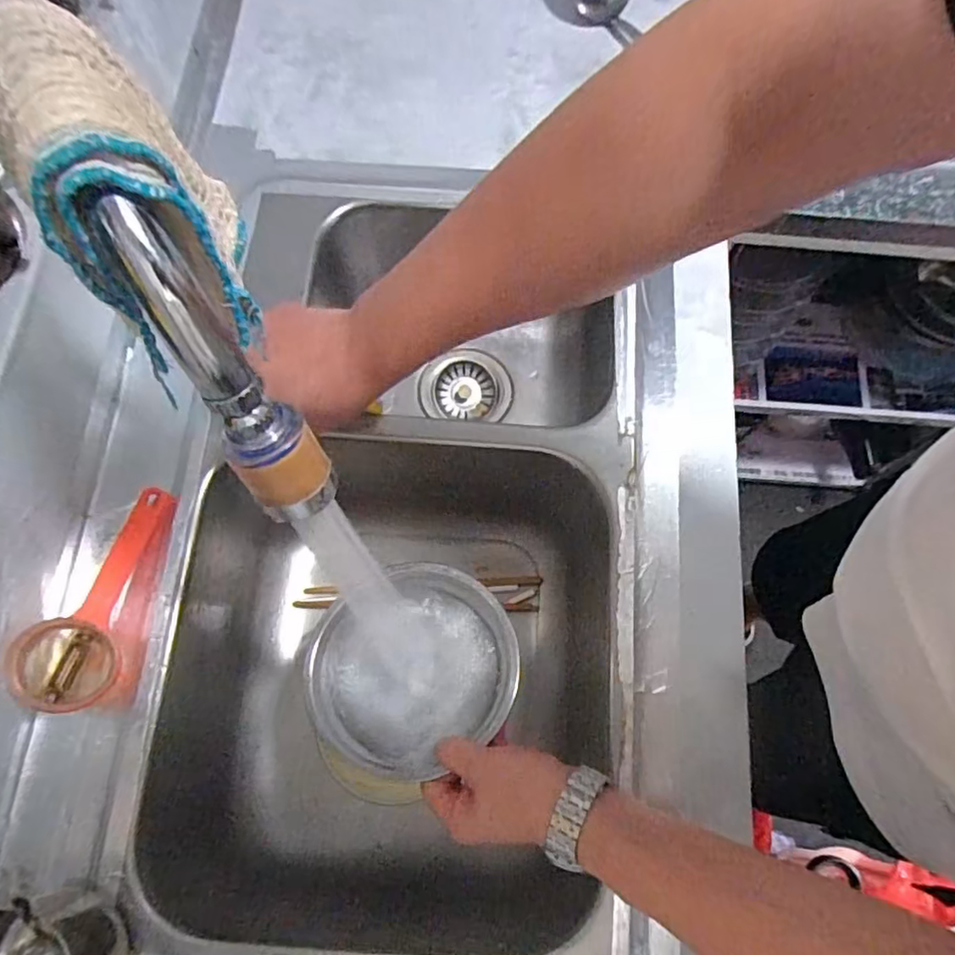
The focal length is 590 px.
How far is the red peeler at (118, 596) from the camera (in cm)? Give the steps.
Opposite edges: (176, 501), (11, 692)
Actual span ≈ 19.9 cm
Span in the image = sqrt((176 - 11)^2 + (692 - 501)^2) = 252 px
Depth = focal length * actual span / span in the image = 590 * 19.9 / 252 = 46.6 cm
